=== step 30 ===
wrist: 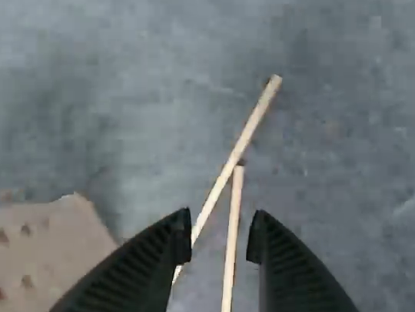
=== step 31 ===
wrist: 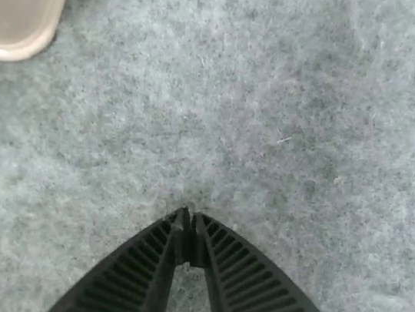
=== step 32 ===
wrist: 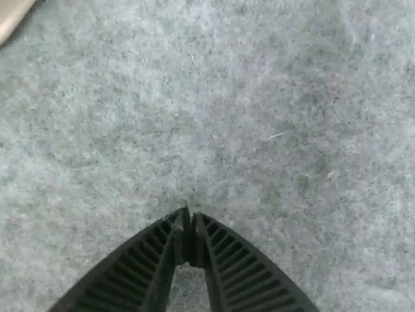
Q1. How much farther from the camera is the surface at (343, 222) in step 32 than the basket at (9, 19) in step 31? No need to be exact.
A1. 28mm

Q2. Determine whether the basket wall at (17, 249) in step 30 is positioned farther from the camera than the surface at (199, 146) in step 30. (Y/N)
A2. N

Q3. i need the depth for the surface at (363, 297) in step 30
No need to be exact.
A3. 198mm

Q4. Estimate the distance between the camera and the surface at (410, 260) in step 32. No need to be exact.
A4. 160mm

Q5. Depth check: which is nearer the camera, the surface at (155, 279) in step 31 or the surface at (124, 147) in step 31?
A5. the surface at (155, 279) in step 31

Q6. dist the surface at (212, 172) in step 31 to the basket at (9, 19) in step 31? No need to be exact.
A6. 94mm

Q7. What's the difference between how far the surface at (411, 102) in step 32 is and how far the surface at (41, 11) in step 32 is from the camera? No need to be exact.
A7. 25mm

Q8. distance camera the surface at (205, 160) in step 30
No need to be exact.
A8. 226mm

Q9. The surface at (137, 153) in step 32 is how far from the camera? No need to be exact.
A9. 143mm

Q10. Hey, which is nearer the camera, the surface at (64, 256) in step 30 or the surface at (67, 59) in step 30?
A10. the surface at (64, 256) in step 30

